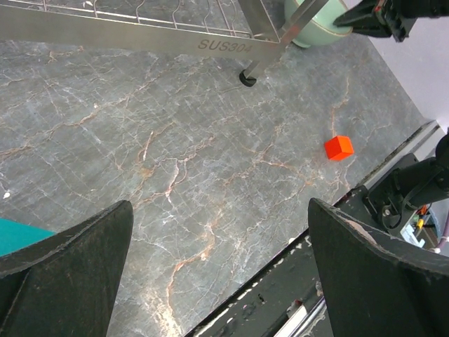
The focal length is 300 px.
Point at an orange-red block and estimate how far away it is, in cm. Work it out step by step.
Pixel: (339, 145)
Edge pixels: (326, 154), (351, 142)
Size in the image = sqrt((351 - 326)^2 + (154 - 142)^2) = 28 px
Physical size ≈ 3.6 cm
Depth = focal length * physical size / size in the image = 300 * 3.6 / 28 = 38.6 cm
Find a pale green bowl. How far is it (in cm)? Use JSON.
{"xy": [320, 33], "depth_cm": 46.5}
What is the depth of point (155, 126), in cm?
30.2
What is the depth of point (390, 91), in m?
0.616
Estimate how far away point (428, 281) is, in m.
0.062
